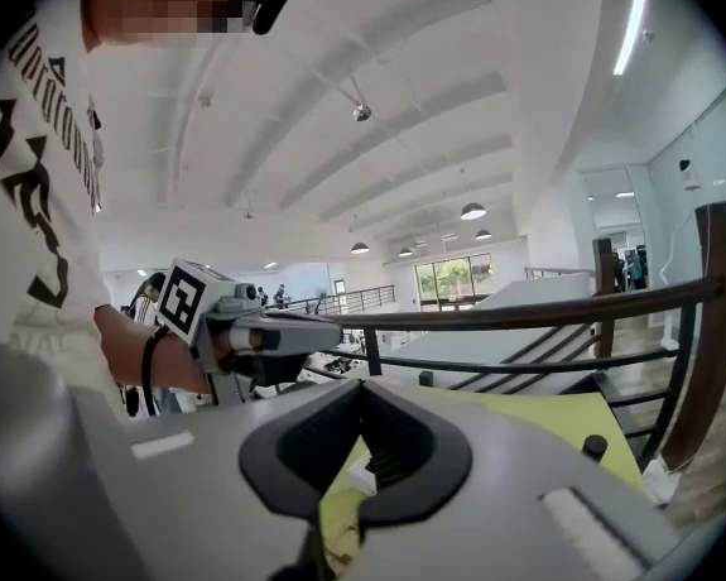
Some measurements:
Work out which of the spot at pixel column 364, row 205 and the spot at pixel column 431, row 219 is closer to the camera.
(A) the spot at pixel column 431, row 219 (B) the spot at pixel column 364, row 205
(B) the spot at pixel column 364, row 205
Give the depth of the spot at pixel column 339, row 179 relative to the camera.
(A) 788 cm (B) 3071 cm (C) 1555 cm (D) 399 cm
(D) 399 cm
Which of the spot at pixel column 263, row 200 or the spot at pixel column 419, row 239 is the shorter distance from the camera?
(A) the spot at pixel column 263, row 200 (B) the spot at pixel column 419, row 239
(A) the spot at pixel column 263, row 200
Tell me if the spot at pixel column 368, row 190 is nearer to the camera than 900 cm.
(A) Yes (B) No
(A) Yes
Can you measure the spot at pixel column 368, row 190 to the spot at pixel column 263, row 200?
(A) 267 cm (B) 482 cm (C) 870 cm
(A) 267 cm
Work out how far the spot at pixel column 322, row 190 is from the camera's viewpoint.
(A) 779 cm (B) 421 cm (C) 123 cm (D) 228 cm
(B) 421 cm
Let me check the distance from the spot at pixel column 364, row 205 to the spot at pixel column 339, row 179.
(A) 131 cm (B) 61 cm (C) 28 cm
(A) 131 cm
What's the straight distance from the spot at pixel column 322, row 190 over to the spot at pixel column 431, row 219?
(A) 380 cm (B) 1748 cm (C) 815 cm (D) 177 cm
(A) 380 cm
